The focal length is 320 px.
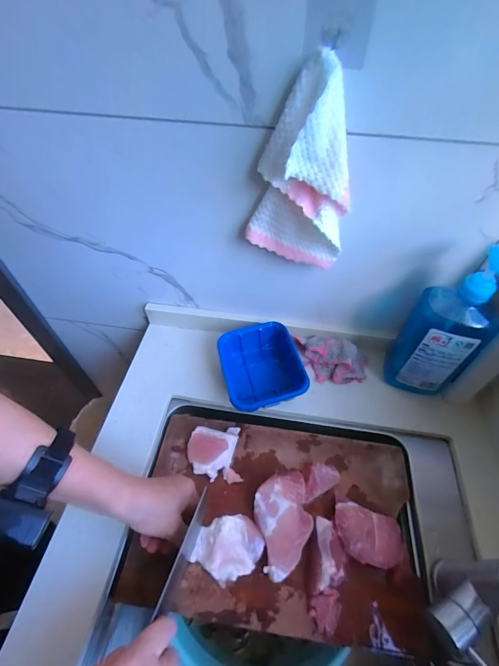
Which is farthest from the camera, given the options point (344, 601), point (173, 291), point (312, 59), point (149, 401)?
point (173, 291)

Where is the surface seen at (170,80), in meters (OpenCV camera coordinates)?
(-0.081, -0.260, 0.328)

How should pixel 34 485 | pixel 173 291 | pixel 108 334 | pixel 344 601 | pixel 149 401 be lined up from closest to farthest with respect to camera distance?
pixel 34 485, pixel 344 601, pixel 149 401, pixel 173 291, pixel 108 334

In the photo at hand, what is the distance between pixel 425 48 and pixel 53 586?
0.70m

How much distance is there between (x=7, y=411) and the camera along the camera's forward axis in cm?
31.5

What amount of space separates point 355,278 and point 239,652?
57.1 cm

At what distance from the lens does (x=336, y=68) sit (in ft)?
0.90

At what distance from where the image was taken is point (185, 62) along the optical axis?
314 mm

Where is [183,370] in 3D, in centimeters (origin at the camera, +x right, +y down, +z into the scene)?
(-11.8, 6.6, 56.9)

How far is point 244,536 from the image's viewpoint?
0.41 metres

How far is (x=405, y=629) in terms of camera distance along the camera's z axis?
36.9 centimetres

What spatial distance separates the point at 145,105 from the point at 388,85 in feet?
0.88

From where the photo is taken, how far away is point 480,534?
43.9cm

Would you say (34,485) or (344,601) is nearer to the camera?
(34,485)

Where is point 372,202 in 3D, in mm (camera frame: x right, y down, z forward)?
(152, -162, 396)

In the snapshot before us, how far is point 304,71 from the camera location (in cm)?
29.2

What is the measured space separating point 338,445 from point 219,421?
0.19m

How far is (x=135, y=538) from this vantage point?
1.389ft

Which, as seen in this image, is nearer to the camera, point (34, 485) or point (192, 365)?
point (34, 485)

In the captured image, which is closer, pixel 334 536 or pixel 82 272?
pixel 334 536

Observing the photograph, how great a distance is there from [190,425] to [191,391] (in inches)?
2.14

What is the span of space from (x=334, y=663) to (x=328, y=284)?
516mm

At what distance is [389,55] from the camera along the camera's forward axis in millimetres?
298
